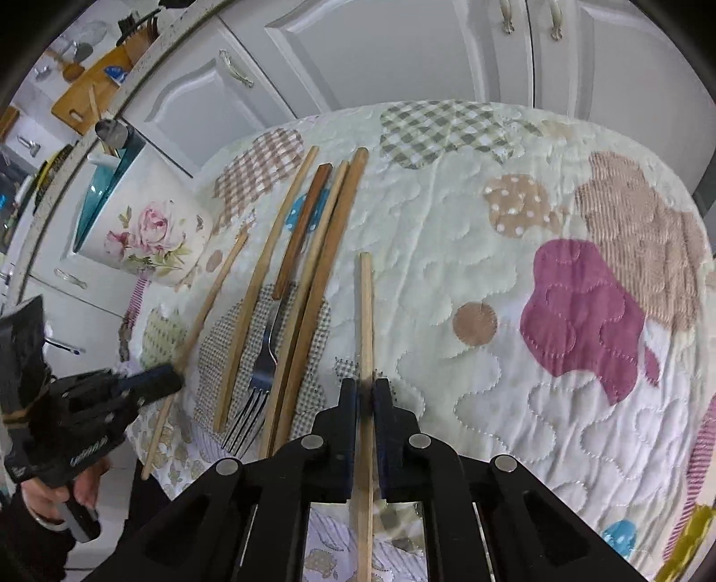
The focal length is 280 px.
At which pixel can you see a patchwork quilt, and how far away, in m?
[514,291], 0.119 m

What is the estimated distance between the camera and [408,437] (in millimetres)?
80

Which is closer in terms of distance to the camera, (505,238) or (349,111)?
(505,238)

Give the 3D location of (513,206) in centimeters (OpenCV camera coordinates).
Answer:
(8.7, -6.4, 13.1)

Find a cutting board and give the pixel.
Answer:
(85,93)

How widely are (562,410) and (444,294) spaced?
0.081 metres

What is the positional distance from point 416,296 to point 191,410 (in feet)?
0.583

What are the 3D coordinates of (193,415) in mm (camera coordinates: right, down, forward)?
(-123, 72, 168)

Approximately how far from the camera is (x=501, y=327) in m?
0.117

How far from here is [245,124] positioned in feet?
1.507

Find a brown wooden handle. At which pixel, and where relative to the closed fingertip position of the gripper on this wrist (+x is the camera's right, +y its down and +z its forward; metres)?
(291, 252), offset (-0.046, -0.078, 0.040)

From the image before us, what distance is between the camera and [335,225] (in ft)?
0.544

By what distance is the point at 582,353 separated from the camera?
97 millimetres

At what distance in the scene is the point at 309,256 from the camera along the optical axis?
0.163 metres

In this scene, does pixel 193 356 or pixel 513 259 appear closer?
pixel 513 259

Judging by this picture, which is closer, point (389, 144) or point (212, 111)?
point (389, 144)

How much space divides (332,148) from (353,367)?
183 millimetres

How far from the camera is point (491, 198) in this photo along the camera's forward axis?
13.8 cm

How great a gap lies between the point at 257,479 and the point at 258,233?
0.597 ft

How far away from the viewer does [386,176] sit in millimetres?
170
